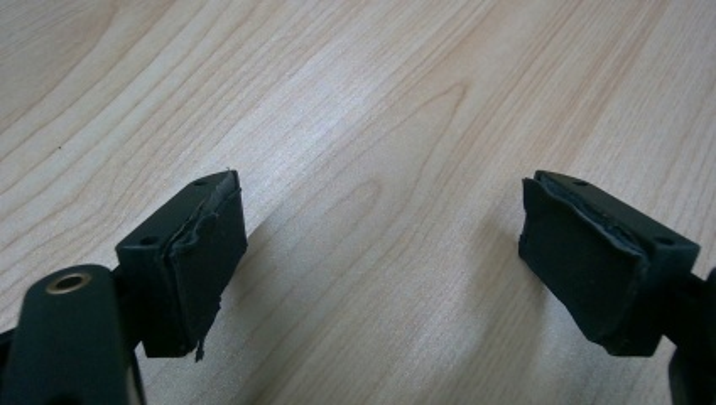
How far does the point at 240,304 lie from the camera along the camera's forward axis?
0.095 metres

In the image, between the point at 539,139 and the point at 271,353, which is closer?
the point at 271,353

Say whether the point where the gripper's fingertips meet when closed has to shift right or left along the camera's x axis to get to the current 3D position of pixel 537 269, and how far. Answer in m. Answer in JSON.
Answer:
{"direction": "right", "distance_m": 0.033}

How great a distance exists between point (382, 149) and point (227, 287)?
60 millimetres

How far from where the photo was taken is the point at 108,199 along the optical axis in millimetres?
107

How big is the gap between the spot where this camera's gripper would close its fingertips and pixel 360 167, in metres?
0.015

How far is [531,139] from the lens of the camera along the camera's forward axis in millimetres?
116

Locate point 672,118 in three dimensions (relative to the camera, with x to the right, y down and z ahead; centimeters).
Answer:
(10.4, -2.8, 12.0)

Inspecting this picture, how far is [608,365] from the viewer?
0.291 feet

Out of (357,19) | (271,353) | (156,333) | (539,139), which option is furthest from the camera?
(357,19)

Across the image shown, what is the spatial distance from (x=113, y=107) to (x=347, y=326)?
0.105m

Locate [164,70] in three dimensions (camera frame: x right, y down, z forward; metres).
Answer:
(-0.068, -0.047, 0.128)

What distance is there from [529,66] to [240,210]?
0.110 meters

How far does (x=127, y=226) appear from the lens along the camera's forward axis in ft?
0.341

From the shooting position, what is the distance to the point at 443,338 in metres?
0.091

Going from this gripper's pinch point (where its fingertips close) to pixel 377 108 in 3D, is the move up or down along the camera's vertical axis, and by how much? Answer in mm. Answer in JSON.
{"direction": "up", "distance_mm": 33}

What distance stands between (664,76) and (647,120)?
0.88 inches

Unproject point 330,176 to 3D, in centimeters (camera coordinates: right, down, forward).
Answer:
(-0.8, -0.8, 11.1)

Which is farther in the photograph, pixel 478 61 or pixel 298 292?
pixel 478 61

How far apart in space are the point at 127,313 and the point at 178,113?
78 mm

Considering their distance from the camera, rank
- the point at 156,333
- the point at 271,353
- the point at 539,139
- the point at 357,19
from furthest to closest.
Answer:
1. the point at 357,19
2. the point at 539,139
3. the point at 271,353
4. the point at 156,333

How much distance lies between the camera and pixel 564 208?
72mm

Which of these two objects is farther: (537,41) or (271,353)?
(537,41)

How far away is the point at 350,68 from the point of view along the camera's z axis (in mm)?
128

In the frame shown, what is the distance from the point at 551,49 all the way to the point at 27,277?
180 millimetres

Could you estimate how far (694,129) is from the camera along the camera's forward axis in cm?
11.8

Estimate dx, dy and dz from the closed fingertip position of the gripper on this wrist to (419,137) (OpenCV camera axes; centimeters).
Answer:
(1.0, -2.3, 0.5)
